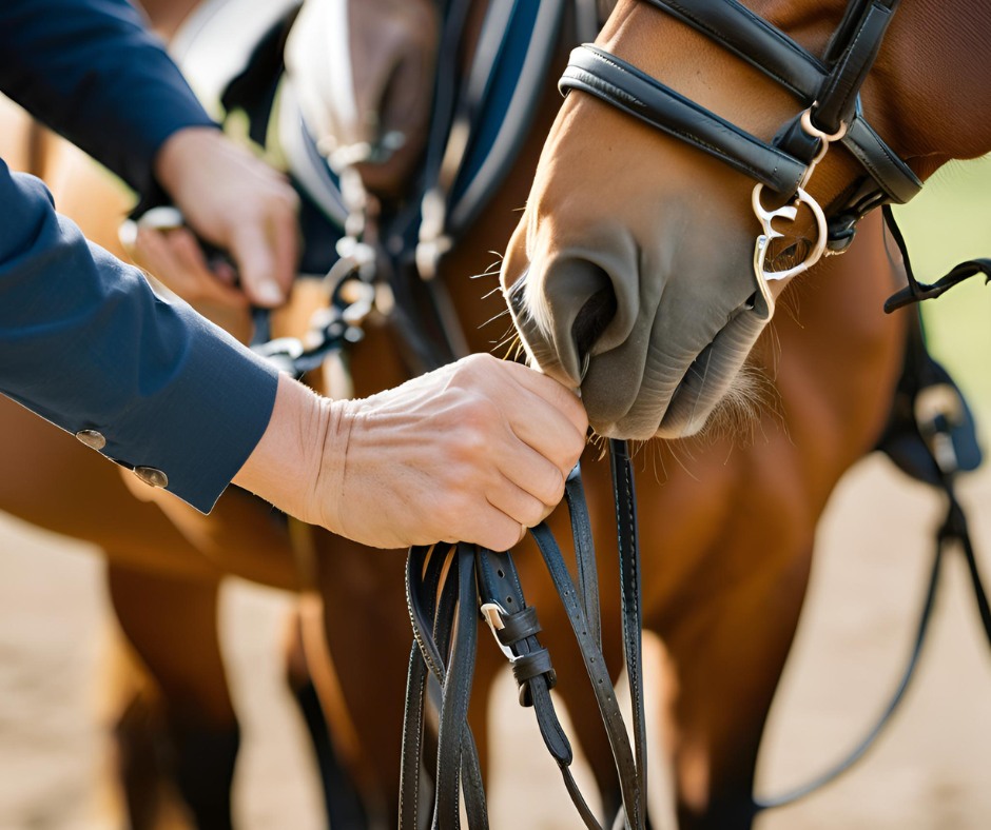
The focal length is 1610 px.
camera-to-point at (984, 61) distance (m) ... 0.622
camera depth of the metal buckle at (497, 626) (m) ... 0.632
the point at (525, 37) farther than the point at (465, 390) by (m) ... 0.224
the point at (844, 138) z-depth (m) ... 0.624
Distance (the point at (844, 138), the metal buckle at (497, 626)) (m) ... 0.233
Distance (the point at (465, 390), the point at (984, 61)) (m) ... 0.237
